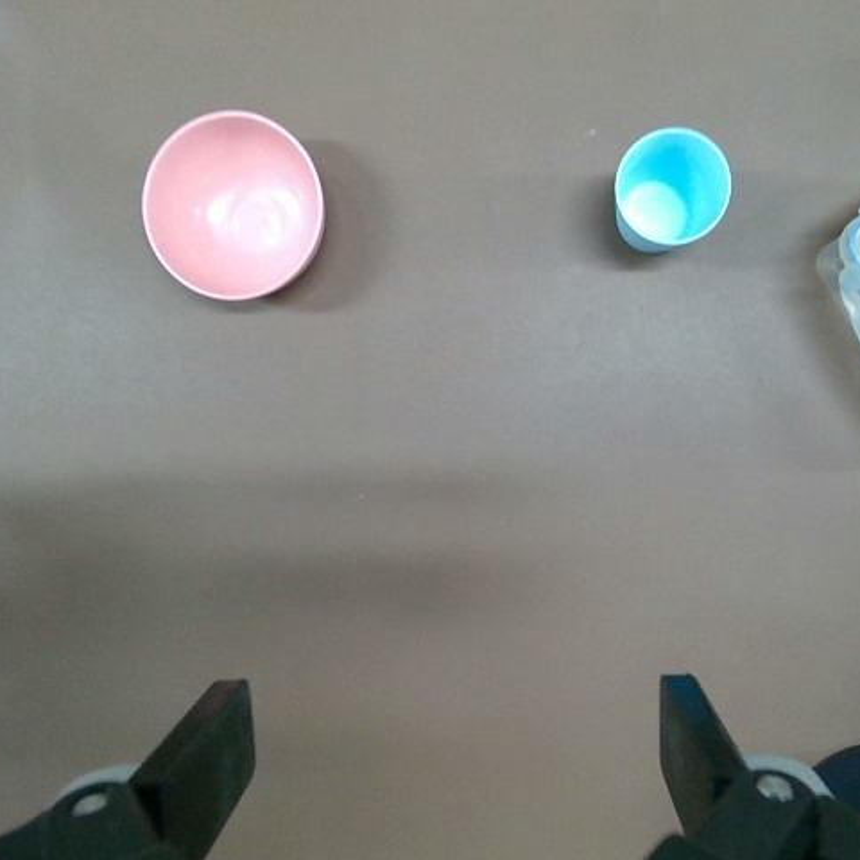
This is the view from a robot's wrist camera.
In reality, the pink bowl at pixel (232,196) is 131 mm wide.
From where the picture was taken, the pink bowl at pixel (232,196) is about 538 mm away.
